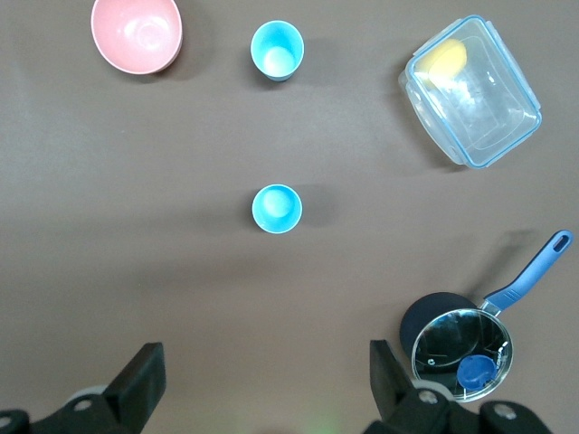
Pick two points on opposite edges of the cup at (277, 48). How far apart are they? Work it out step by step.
Real size: about 8.1 cm
Edges: (258, 29), (297, 68)
Size in pixels = sqrt((297 - 258)^2 + (68 - 29)^2) = 55 px
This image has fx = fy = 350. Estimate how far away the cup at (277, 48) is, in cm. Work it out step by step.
Depth = focal length * real size / size in pixels = 350 * 8.1 / 55 = 51.5 cm
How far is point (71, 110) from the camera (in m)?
0.589
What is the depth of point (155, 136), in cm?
60.0
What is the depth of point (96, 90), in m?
0.585
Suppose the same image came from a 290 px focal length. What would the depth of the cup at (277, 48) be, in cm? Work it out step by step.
Depth = focal length * real size / size in pixels = 290 * 8.1 / 55 = 42.7 cm
